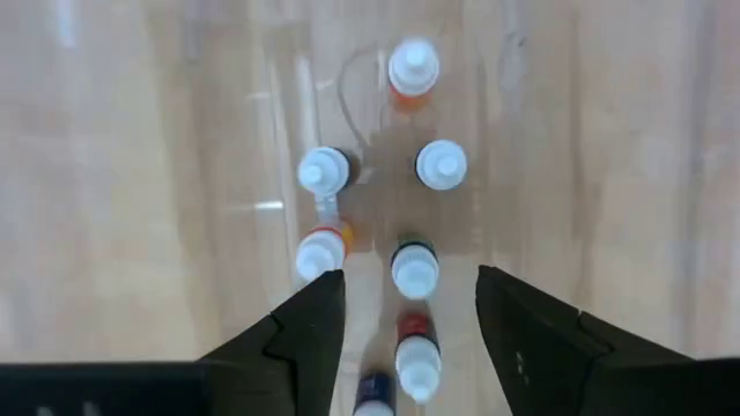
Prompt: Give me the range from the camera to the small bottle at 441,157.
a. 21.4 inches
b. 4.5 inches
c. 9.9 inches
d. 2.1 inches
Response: b

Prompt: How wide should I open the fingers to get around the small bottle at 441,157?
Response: 0.6 inches.

